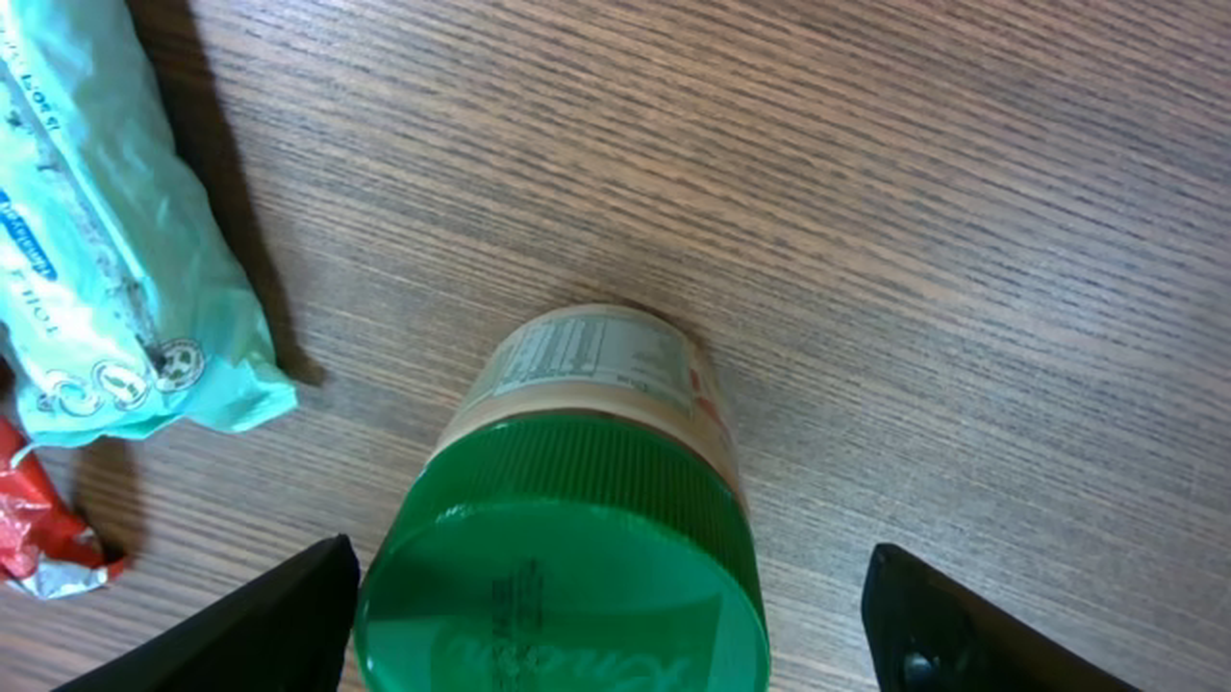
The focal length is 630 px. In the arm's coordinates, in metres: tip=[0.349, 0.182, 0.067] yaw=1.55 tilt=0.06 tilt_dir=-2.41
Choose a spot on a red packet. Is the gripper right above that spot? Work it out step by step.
Red packet: at (52, 564)
Spot straight below the gripper: (608, 572)
Offset right in the image ≈ -0.172 m
Offset up in the image ≈ -0.066 m
Image right, in the arm's axes = (cos(yaw), sin(yaw)) = (cos(1.55), sin(1.55)) = (0.021, 1.000)
Image up, in the arm's axes = (-sin(yaw), cos(yaw)) = (-1.000, 0.021)
Move = offset right × image right + offset up × image up = -0.172 × (0.021, 1.000) + (-0.066) × (-1.000, 0.021) = (0.062, -0.173) m
Goal = tip + move = (0.349, 0.182) + (0.062, -0.173) = (0.411, 0.009) m
Distance to move = √(0.062² + (-0.173)²) = 0.184 m
Lined up (within 0.02 m)? 0.184 ≥ 0.02, so no
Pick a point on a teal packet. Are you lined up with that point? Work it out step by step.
Teal packet: at (139, 348)
Spot straight below the gripper: (608, 572)
Offset right in the image ≈ -0.111 m
Offset up in the image ≈ 0.013 m
Image right, in the arm's axes = (cos(yaw), sin(yaw)) = (cos(1.55), sin(1.55)) = (0.021, 1.000)
Image up, in the arm's axes = (-sin(yaw), cos(yaw)) = (-1.000, 0.021)
Move = offset right × image right + offset up × image up = -0.111 × (0.021, 1.000) + 0.013 × (-1.000, 0.021) = (-0.015, -0.111) m
Goal = tip + move = (0.349, 0.182) + (-0.015, -0.111) = (0.334, 0.071) m
Distance to move = √((-0.015)² + (-0.111)²) = 0.112 m
Lined up (within 0.02 m)? 0.112 ≥ 0.02, so no
